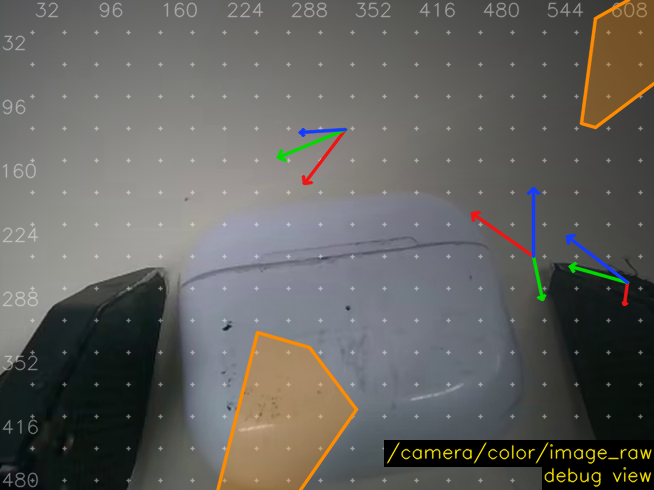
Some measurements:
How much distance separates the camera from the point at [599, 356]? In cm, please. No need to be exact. 8
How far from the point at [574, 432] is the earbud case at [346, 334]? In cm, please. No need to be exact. 5
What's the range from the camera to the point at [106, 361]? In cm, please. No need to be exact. 7
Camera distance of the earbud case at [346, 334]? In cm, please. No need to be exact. 8
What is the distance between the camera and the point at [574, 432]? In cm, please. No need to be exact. 9
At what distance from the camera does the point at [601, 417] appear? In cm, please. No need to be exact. 8
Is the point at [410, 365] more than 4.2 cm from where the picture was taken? yep
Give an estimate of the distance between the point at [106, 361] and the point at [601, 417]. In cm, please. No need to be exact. 7
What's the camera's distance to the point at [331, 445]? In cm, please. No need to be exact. 7
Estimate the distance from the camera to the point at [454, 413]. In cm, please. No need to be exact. 7
